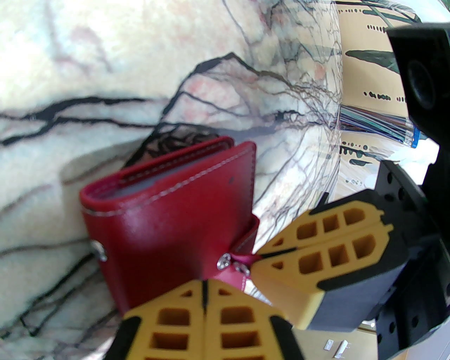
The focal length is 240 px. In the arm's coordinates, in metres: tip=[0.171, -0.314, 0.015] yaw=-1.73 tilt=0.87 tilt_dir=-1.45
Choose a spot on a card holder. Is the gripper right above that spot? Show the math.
Card holder: pixel (161, 220)
Going straight down, the gripper lands at: (172, 270)
Offset right in the image: about -0.018 m
Offset up in the image: about 0.039 m
Image right, in the arm's axes = (cos(yaw), sin(yaw)) = (cos(-1.73), sin(-1.73)) = (-0.159, -0.987)
Image up, in the arm's axes = (-sin(yaw), cos(yaw)) = (0.987, -0.159)
Move = offset right * image right + offset up * image up = -0.018 * (-0.159, -0.987) + 0.039 * (0.987, -0.159) = (0.041, 0.012) m
New position = tip + move = (0.171, -0.314) + (0.041, 0.012) = (0.212, -0.302) m
Distance to move = sqrt(0.041^2 + 0.012^2) = 0.043 m
Lined up (within 0.02 m)? 0.043 >= 0.02, so no
